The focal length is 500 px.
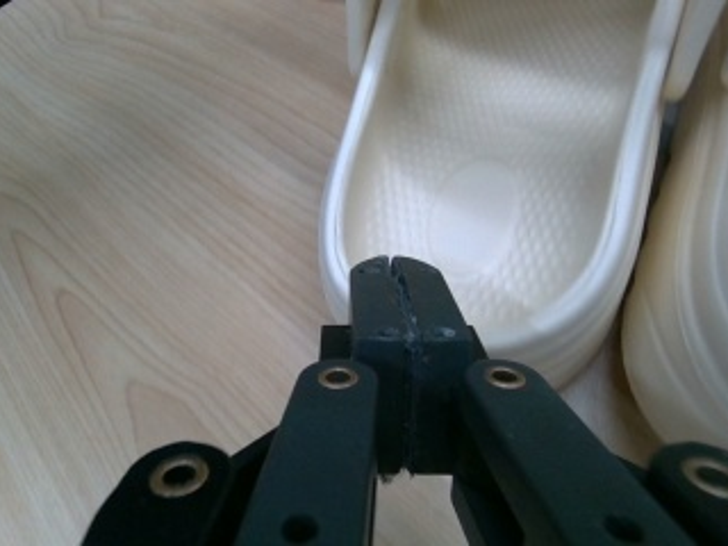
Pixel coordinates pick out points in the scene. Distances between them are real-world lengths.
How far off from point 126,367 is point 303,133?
121mm

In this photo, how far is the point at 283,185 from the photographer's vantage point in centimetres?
20.6

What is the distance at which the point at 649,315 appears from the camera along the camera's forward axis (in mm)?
114

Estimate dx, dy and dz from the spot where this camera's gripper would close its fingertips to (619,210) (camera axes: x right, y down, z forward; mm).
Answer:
(56, -22, 9)

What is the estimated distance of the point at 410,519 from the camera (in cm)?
13.5

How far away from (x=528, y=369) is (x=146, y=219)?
0.603 feet

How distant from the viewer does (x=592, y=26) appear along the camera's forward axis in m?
0.174

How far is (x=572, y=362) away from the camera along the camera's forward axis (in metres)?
0.127

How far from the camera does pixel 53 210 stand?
0.224 metres

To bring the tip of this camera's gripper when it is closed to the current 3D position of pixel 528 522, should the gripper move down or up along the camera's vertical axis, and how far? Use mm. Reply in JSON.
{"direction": "down", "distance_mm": 20}

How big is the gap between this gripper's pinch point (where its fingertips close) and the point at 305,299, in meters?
0.069

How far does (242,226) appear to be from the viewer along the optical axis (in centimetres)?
19.9

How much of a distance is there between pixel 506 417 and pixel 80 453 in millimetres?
154

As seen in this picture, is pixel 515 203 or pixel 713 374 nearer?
pixel 713 374

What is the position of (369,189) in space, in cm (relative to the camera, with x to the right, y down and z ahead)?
(0.2, -2.9, 17.0)

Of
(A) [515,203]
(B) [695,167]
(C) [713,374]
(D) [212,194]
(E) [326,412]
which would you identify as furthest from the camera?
(D) [212,194]

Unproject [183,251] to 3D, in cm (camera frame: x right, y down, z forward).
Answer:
(-7.3, -0.9, 19.8)

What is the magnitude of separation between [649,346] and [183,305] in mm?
151

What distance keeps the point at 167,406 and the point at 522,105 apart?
161 mm

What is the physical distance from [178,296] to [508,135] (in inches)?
5.30

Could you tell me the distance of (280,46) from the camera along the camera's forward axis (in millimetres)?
256

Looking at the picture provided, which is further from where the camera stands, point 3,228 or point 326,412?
point 3,228

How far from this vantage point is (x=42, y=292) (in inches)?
7.85

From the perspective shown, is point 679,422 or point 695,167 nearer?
point 679,422

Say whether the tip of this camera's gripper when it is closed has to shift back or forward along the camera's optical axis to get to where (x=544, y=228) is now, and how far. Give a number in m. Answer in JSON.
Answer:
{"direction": "forward", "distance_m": 0.041}

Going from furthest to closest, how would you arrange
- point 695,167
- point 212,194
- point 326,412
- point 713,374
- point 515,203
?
point 212,194
point 515,203
point 695,167
point 713,374
point 326,412

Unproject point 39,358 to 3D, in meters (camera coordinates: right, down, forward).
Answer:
(-0.123, 0.032, 0.183)
